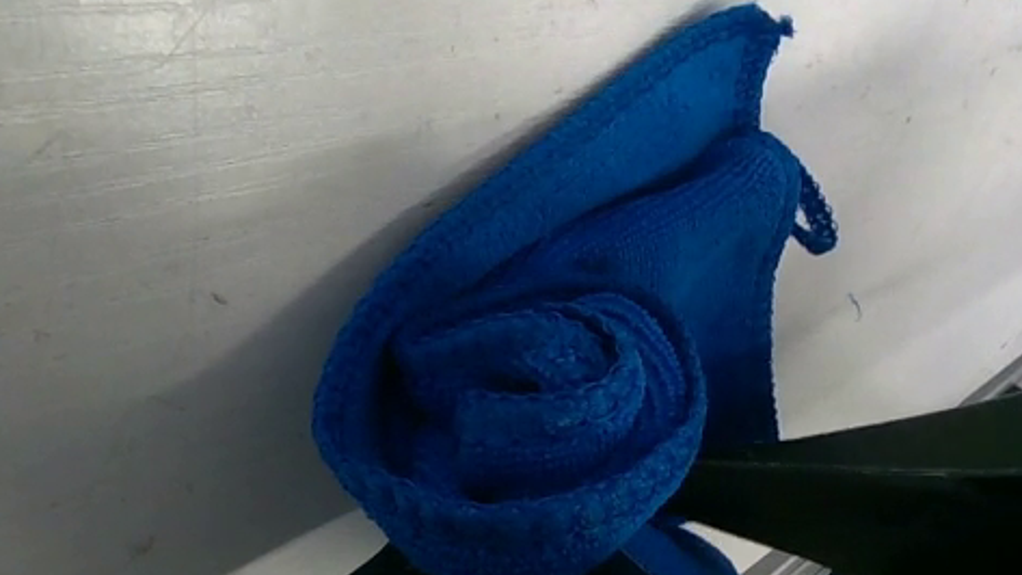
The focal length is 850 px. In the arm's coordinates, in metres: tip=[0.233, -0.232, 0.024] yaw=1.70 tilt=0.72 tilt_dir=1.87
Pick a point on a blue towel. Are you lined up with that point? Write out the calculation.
Blue towel: pixel (530, 381)
Going straight down, the gripper lands at: (460, 434)
Offset right in the image ~ -0.006 m, after correcting for the viewing angle (in raw pixels, the point is right of the landing spot)
Offset up in the image ~ 0.039 m
Image right, in the arm's axes = (cos(yaw), sin(yaw)) = (cos(1.70), sin(1.70)) = (-0.129, 0.992)
Image up, in the arm's axes = (-sin(yaw), cos(yaw)) = (-0.992, -0.129)
Move = offset right * image right + offset up * image up = -0.006 * (-0.129, 0.992) + 0.039 * (-0.992, -0.129) = (-0.038, -0.011) m
Goal = tip + move = (0.233, -0.232) + (-0.038, -0.011) = (0.195, -0.243) m
Distance to move = sqrt((-0.038)**2 + (-0.011)**2) = 0.040 m
Lined up (within 0.02 m)? 0.040 >= 0.02, so no
